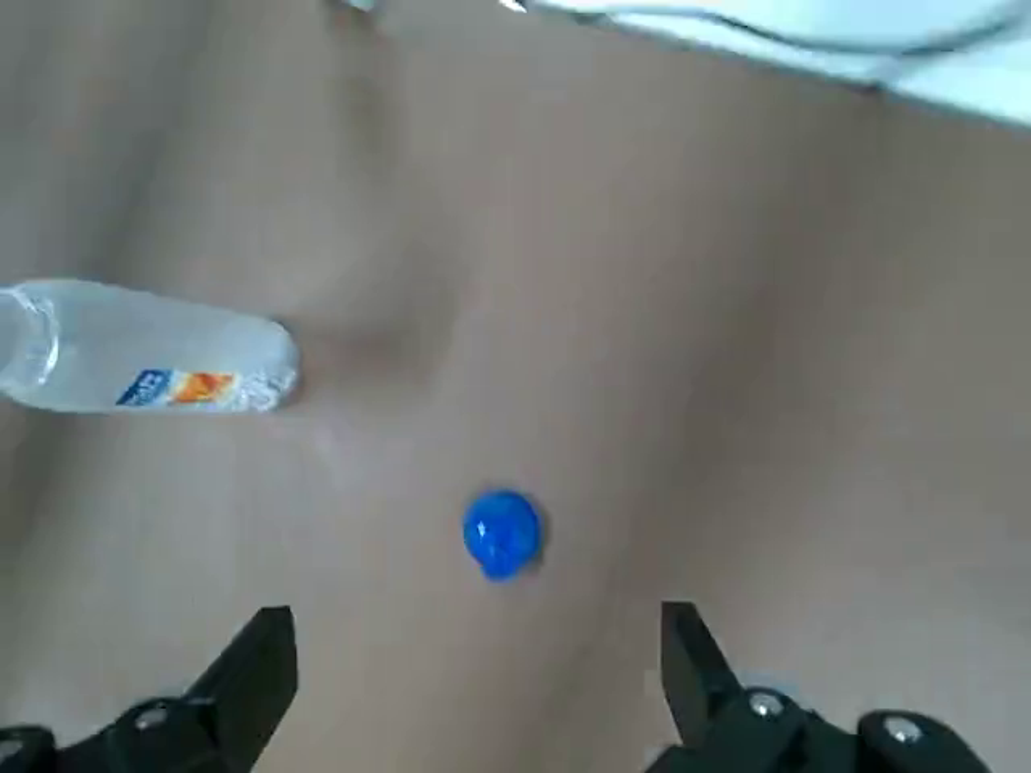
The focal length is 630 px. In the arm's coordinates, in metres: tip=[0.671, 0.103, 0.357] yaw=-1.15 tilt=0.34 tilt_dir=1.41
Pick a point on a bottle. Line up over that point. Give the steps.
Bottle: at (87, 347)
Spot straight below the gripper: (637, 487)
Gap right in the image ≈ -0.314 m
Gap up in the image ≈ 0.099 m
Image right, in the arm's axes = (cos(yaw), sin(yaw)) = (cos(-1.15), sin(-1.15)) = (0.408, -0.913)
Image up, in the arm's axes = (-sin(yaw), cos(yaw)) = (0.913, 0.408)
Move = gap right × image right + gap up × image up = -0.314 × (0.408, -0.913) + 0.099 × (0.913, 0.408) = (-0.038, 0.327) m
Goal = tip + move = (0.671, 0.103) + (-0.038, 0.327) = (0.633, 0.430) m
Length of the move = √((-0.038)² + 0.327²) = 0.329 m
Lined up already (within 0.02 m)? 0.329 ≥ 0.02, so no
